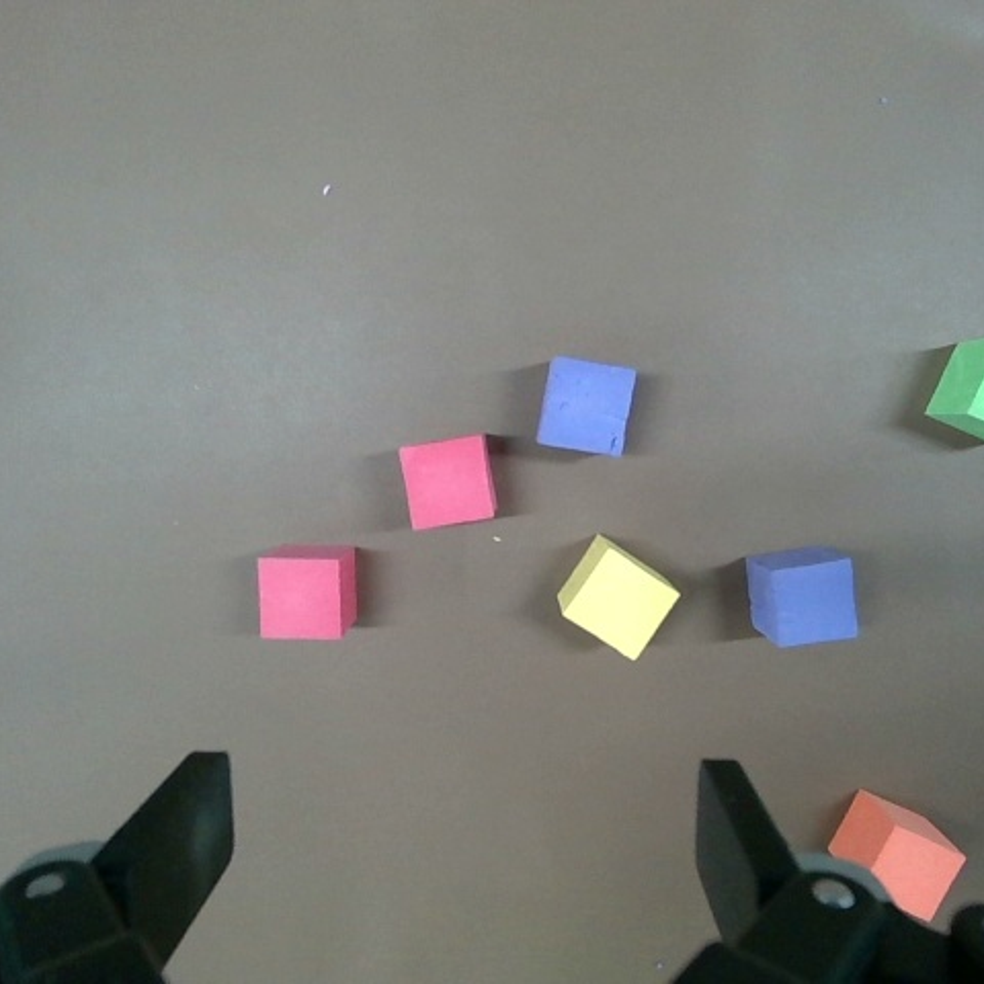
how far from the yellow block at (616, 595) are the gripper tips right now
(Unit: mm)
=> 415 millimetres
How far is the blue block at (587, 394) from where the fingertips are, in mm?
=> 419 millimetres
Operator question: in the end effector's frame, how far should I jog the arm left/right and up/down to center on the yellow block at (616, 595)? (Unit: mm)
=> right by 82 millimetres, then down by 41 millimetres
